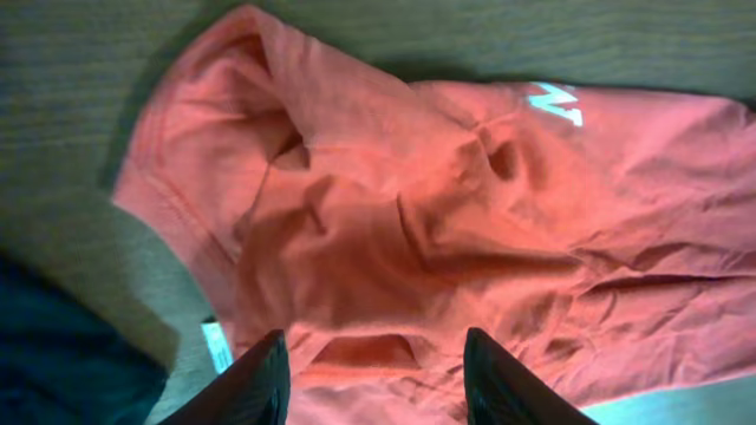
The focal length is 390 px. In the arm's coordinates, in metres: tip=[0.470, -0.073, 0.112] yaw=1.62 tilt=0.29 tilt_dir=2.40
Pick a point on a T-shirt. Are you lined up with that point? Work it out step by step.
T-shirt: at (384, 211)
Spot straight below the gripper: (334, 230)
Error right in the picture ≈ 0.027 m
Error up in the picture ≈ 0.007 m
Picture right, in the arm's axes = (cos(yaw), sin(yaw)) = (cos(1.62), sin(1.62)) = (-0.049, 0.999)
Picture up, in the arm's axes = (-sin(yaw), cos(yaw)) = (-0.999, -0.049)
Move = error right × picture right + error up × picture up = 0.027 × (-0.049, 0.999) + 0.007 × (-0.999, -0.049) = (-0.008, 0.027) m
New position = tip + move = (0.470, -0.073) + (-0.008, 0.027) = (0.462, -0.046) m
Length of the move = √((-0.008)² + 0.027²) = 0.028 m
Lined up (within 0.02 m)? 0.028 ≥ 0.02, so no
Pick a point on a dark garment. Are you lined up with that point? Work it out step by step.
Dark garment: at (77, 377)
Spot straight below the gripper: (334, 230)
Error right in the picture ≈ -0.121 m
Error up in the picture ≈ -0.062 m
Picture right, in the arm's axes = (cos(yaw), sin(yaw)) = (cos(1.62), sin(1.62)) = (-0.049, 0.999)
Picture up, in the arm's axes = (-sin(yaw), cos(yaw)) = (-0.999, -0.049)
Move = error right × picture right + error up × picture up = -0.121 × (-0.049, 0.999) + (-0.062) × (-0.999, -0.049) = (0.068, -0.118) m
New position = tip + move = (0.470, -0.073) + (0.068, -0.118) = (0.538, -0.191) m
Length of the move = √(0.068² + (-0.118)²) = 0.136 m
Lined up (within 0.02 m)? 0.136 ≥ 0.02, so no
